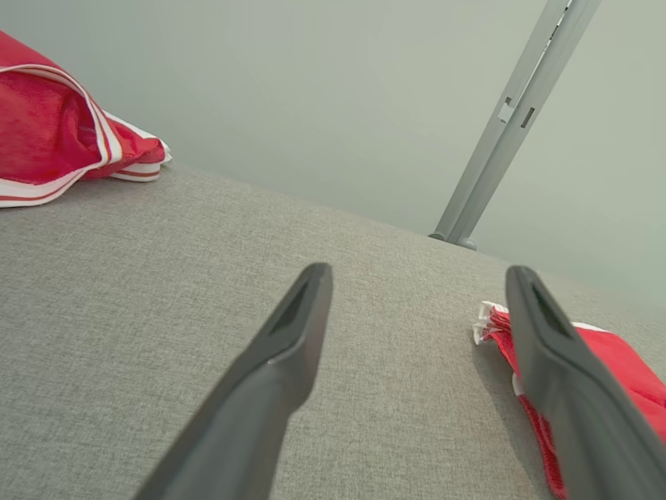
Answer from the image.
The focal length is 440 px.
<question>Say the depth of the spot at (x=464, y=262).</question>
<answer>around 44.6cm</answer>
<question>Please report the distance between the lens and the spot at (x=426, y=333).</question>
<answer>around 31.3cm</answer>
<question>Find the distance between the spot at (x=564, y=341) and the camera.</question>
<answer>around 7.6cm</answer>
